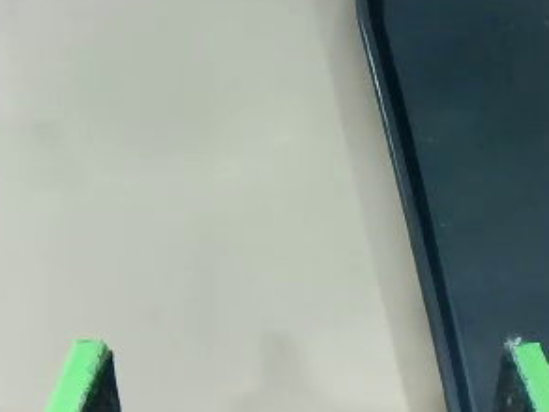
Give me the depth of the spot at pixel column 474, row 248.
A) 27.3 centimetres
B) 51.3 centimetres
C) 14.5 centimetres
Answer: A
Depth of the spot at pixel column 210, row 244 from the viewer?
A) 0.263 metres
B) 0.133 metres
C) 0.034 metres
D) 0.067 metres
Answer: A
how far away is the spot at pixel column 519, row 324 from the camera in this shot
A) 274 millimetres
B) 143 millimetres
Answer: A
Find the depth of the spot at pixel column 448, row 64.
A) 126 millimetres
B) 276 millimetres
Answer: B
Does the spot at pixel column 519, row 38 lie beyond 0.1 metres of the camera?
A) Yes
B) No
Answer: A
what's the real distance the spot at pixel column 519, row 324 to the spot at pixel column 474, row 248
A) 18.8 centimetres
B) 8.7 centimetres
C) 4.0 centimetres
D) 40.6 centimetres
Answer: C
